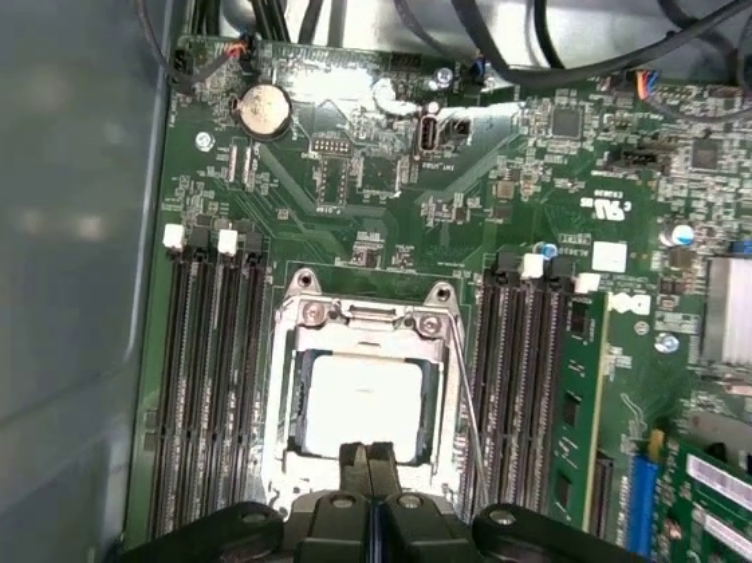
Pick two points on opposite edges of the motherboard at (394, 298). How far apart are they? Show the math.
Actual span: about 23.0 cm
Edges: (149, 292), (720, 306)
Span in the image = sqrt((720 - 149)^2 + (306 - 292)^2) = 571 px
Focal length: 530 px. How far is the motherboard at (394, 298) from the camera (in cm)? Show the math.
Depth = focal length * actual span / span in the image = 530 * 23.0 / 571 = 21.3 cm
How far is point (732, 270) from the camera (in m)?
0.208
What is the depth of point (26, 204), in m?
0.132
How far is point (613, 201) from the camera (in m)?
0.217
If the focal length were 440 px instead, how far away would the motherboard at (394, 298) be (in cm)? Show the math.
Depth = focal length * actual span / span in the image = 440 * 23.0 / 571 = 17.7 cm
